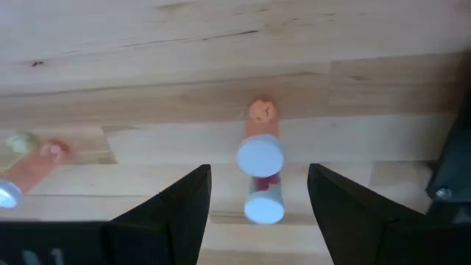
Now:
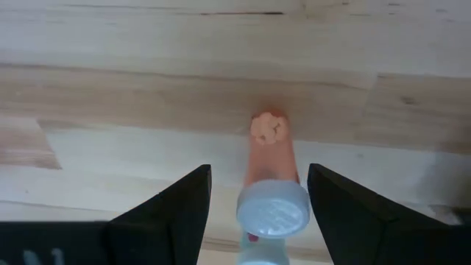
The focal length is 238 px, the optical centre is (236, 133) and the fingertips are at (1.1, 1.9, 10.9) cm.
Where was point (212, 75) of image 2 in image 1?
[217, 78]
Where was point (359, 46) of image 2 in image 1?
[312, 45]
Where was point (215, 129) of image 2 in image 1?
[225, 118]
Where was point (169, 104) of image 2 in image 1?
[191, 103]
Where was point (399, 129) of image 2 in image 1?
[358, 101]
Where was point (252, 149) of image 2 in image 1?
[252, 127]
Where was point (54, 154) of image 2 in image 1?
[112, 152]
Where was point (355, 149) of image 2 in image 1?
[329, 120]
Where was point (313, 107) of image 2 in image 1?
[292, 92]
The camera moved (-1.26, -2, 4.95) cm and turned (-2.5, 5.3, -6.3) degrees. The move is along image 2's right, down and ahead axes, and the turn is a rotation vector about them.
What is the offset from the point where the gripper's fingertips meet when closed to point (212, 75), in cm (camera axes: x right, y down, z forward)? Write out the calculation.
Match in image 1: (217, 78)
Lens distortion: small
Without the rotation = (217, 78) rotated by (2.5, -5.3, 6.3) degrees = (201, 63)
Disparity in y = 63 - 75 = -12 px
Pixels from centre = 63 - 133 = -70 px
Depth = (focal length * move down - pixels from centre * move ahead) / disparity = (238 * (-2) - (-70) * 4.95) / (-12) = (-476 - (-346.5)) / (-12) = -129.5 / (-12) = 10.8 cm
Right of the camera = (x - centre x) * depth / focal length = (212 - 236) * 10.8 / 238 = -1.1 cm
Down from the camera = (y - centre y) * depth / focal length = (75 - 133) * 10.8 / 238 = -2.6 cm
Offset = (right, down, depth) - fingertips = (-1.1, -2.6, 10.8) - (1.1, 1.9, 10.9) = (-2.2, -4.5, -0.1) cm
Between the fingers? no
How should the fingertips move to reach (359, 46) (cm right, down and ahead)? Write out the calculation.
Match in image 1: (312, 45)
Lens distortion: small
Without the rotation = (312, 45) rotated by (2.5, -5.3, 6.3) degrees = (299, 43)
Disparity in x = 299 - 359 = -60 px
Pixels from centre = 299 - 236 = 63 px
Depth = (focal length * move right - pixels from centre * move ahead) / disparity = (238 * (-1.26) - 63 * 4.95) / (-60) = (-299.88 - 311.85) / (-60) = -611.73 / (-60) = 10.2 cm
Right of the camera = (x - centre x) * depth / focal length = (359 - 236) * 10.2 / 238 = 5.3 cm
Down from the camera = (y - centre y) * depth / focal length = (46 - 133) * 10.2 / 238 = -3.7 cm
Offset = (right, down, depth) - fingertips = (5.3, -3.7, 10.2) - (1.1, 1.9, 10.9) = (4.2, -5.6, -0.7) cm
Between the fingers? no
